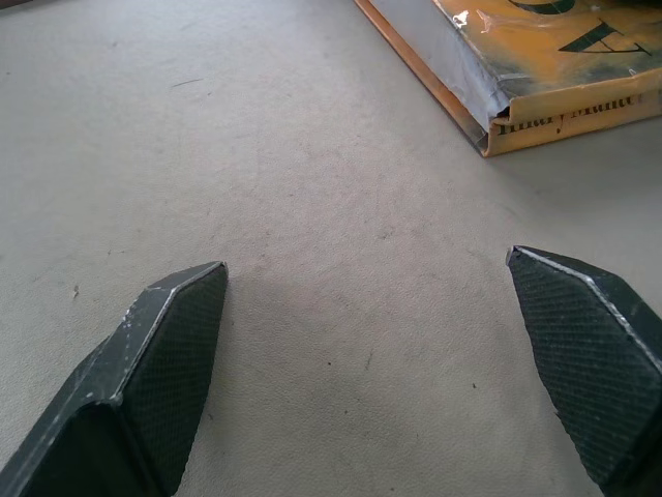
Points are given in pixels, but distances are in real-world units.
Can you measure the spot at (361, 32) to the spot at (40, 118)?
about 5.1 in
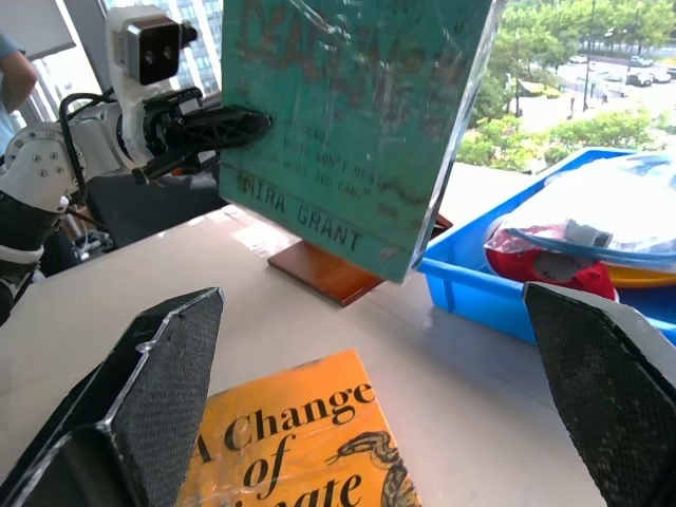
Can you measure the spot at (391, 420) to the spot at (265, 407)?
about 3.9 in
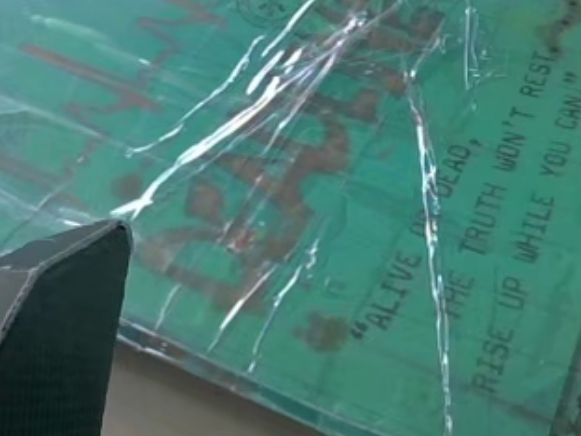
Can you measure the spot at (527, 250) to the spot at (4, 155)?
about 6.0 in
